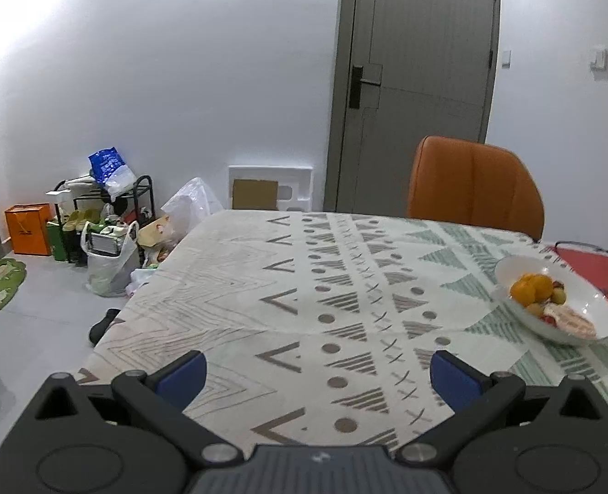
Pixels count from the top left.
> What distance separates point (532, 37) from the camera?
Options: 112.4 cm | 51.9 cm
112.4 cm
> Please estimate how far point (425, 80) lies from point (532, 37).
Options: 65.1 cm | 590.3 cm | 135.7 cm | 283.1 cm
65.1 cm
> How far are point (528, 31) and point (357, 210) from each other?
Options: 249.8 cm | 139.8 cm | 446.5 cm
139.8 cm
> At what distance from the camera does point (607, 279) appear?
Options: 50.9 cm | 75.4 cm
50.9 cm
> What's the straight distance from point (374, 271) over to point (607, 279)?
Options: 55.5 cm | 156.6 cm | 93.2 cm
55.5 cm
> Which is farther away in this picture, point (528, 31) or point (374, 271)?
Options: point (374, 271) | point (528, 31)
point (528, 31)
